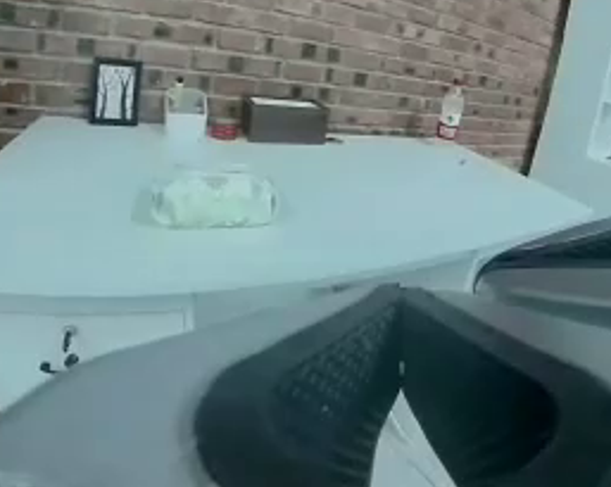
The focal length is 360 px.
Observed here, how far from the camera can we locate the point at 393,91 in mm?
1021

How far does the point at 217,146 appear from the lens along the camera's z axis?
796 mm

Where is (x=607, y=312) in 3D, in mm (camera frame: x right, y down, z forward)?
(68, 22, 69)

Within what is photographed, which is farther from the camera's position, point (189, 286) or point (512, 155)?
point (512, 155)

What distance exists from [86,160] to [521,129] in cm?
154.6

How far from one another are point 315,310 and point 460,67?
48.94 inches

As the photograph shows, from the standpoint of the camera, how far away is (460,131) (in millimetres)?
1200

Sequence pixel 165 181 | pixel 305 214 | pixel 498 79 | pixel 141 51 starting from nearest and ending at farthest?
pixel 165 181, pixel 305 214, pixel 141 51, pixel 498 79

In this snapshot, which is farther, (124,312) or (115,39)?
(115,39)

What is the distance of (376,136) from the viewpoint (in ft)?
3.451

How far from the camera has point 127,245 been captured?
460mm

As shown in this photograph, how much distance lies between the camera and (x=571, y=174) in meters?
1.210

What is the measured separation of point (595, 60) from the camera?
3.206ft

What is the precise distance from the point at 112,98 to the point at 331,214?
58.9 cm

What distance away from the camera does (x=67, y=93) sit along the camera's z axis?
29.99 inches

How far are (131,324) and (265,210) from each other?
0.225 m

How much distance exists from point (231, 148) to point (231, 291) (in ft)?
1.486

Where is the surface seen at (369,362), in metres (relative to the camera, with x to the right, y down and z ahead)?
(0.016, 0.032, 0.099)

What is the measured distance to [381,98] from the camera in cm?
102.2

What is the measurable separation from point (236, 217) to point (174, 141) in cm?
37.8

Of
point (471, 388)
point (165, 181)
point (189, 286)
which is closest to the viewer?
point (471, 388)

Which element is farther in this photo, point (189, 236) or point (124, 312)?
point (189, 236)

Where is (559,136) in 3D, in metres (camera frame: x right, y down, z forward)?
(1.055, -0.387, 1.212)
